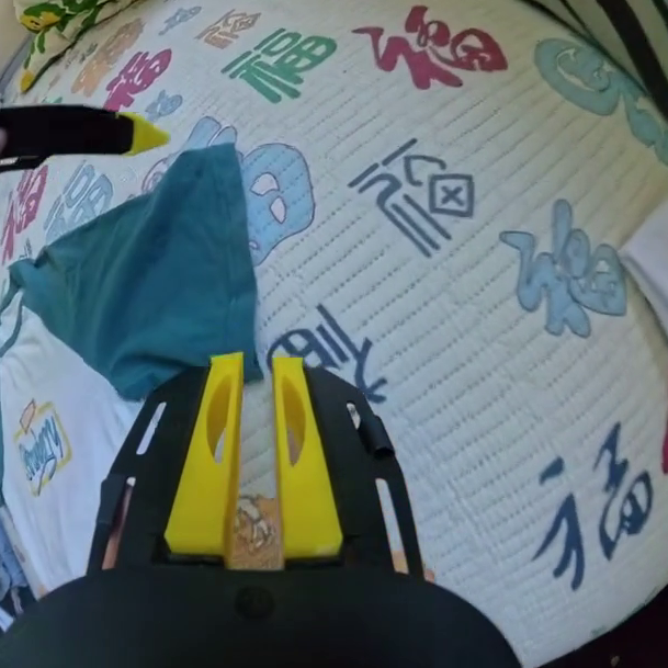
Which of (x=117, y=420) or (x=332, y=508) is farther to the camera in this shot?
(x=117, y=420)

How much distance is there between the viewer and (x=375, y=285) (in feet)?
0.559

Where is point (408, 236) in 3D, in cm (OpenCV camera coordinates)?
(4.3, -5.4, 17.0)

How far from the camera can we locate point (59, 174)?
10.41 inches

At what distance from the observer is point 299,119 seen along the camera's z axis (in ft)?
0.623

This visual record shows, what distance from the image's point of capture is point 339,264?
0.574 feet

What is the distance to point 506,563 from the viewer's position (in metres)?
0.137

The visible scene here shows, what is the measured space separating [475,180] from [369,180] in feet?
0.207

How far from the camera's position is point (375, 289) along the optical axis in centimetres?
17.0

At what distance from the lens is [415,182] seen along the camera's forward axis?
172 mm

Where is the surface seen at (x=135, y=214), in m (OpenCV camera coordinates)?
(-0.157, -0.104, 0.209)

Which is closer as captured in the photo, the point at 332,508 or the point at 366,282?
the point at 332,508

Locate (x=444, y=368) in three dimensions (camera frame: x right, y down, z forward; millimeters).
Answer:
(59, 17, 160)

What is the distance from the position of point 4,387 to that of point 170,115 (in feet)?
1.450

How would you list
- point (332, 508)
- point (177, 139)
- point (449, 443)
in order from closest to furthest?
point (332, 508), point (449, 443), point (177, 139)

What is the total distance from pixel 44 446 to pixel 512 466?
44.6 centimetres

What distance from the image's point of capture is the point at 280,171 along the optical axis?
0.618 ft

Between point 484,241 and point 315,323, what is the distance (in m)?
0.106

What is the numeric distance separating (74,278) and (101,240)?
5.2 cm

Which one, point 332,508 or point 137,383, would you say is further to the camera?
point 137,383

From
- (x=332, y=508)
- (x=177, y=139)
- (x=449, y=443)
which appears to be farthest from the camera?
(x=177, y=139)

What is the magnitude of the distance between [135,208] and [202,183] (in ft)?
0.232

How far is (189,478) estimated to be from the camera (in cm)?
6.2
